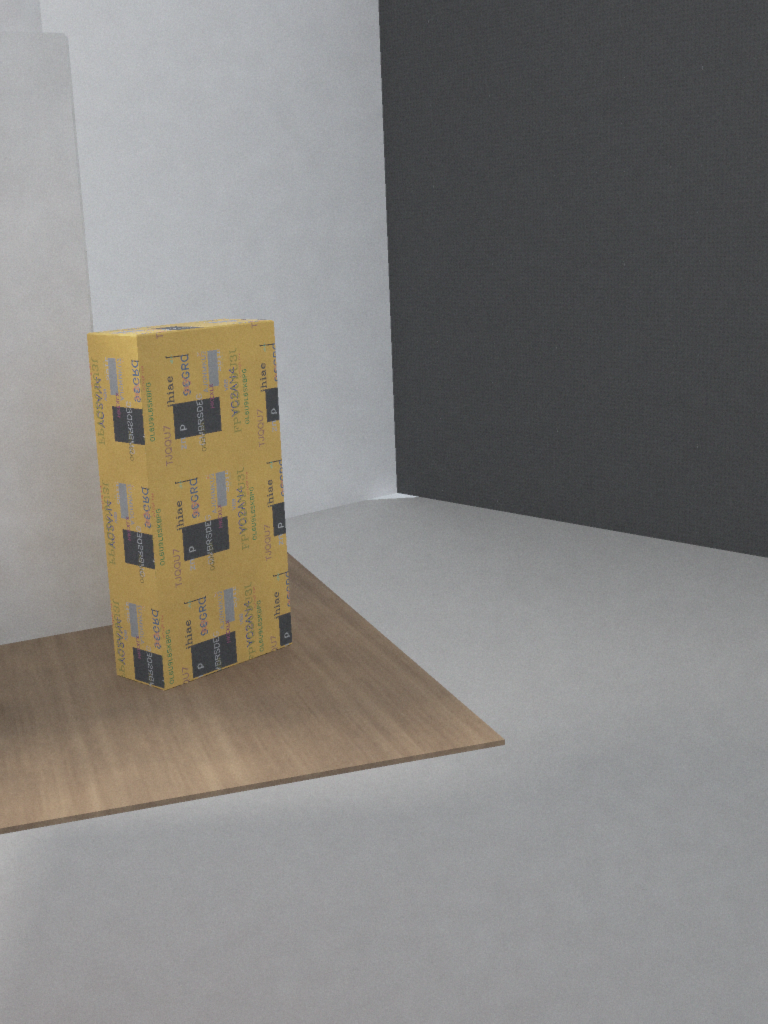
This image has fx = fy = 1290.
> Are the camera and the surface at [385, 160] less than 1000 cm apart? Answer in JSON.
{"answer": true}
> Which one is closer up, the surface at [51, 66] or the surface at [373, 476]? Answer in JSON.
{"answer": "surface at [51, 66]"}
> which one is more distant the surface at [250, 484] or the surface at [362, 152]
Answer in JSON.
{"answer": "surface at [362, 152]"}
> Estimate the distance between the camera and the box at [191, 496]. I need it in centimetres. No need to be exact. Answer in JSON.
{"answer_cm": 64}
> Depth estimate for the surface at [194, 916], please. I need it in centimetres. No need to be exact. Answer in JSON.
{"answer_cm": 218}
